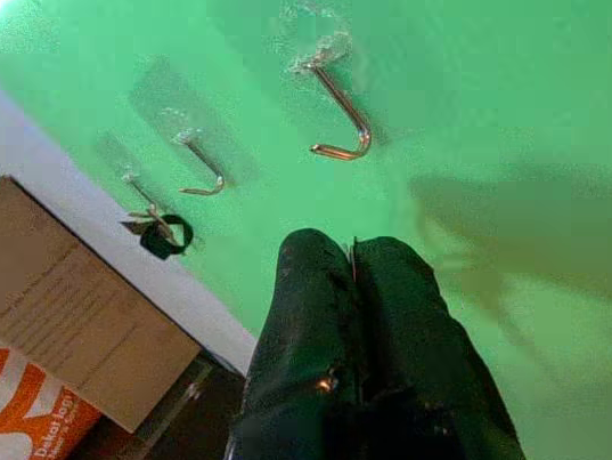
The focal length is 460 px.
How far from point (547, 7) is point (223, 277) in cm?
28.9

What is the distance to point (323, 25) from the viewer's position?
0.327ft

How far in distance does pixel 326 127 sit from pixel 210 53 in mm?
41

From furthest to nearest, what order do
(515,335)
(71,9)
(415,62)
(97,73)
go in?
(97,73) → (71,9) → (515,335) → (415,62)

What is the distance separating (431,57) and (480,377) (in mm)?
60

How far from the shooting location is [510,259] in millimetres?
119

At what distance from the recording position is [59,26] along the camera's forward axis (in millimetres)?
183

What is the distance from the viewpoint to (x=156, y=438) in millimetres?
667

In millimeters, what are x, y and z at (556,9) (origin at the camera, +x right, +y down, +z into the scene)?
(40, -35, 71)

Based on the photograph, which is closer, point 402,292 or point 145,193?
point 402,292

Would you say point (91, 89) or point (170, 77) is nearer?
point (170, 77)

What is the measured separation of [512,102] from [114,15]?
5.09 inches

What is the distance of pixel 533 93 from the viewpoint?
0.082 meters

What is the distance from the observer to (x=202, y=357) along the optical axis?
0.745 m

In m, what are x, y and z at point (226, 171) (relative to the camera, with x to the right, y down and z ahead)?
(-0.032, -0.024, 0.187)

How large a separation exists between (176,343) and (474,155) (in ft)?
2.306

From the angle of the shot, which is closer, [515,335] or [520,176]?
[520,176]

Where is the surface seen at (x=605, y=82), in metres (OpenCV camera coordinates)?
(0.049, -0.024, 0.073)

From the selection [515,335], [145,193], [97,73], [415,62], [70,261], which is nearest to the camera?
[415,62]

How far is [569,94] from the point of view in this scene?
0.079m

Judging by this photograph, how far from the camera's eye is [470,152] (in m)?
0.102

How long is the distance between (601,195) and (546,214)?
0.013m

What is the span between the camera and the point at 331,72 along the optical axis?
0.363 ft
